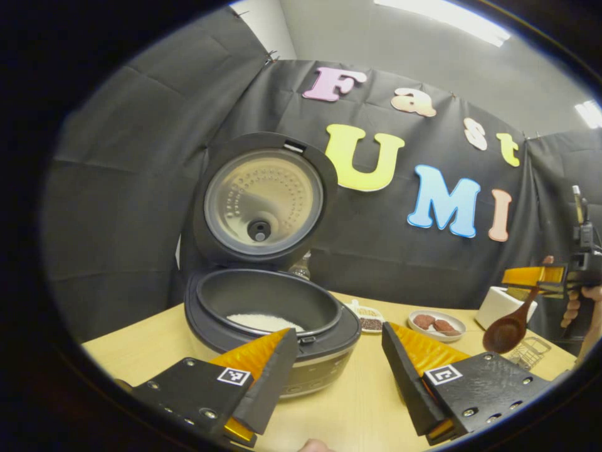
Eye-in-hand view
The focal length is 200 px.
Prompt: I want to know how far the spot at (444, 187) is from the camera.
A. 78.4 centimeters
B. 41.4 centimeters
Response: A. 78.4 centimeters

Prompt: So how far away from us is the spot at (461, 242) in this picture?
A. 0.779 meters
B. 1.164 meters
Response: A. 0.779 meters

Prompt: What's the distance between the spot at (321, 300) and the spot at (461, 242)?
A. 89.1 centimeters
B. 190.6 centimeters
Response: A. 89.1 centimeters

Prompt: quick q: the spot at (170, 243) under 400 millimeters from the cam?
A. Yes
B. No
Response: B. No

